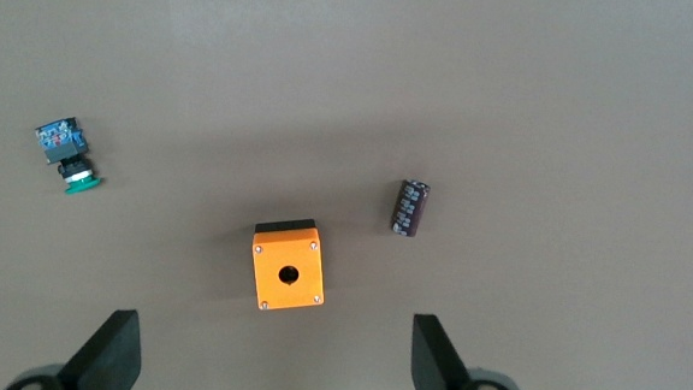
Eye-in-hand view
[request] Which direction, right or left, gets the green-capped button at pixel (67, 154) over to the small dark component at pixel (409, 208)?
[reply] right
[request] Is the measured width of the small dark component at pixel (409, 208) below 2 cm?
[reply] No.
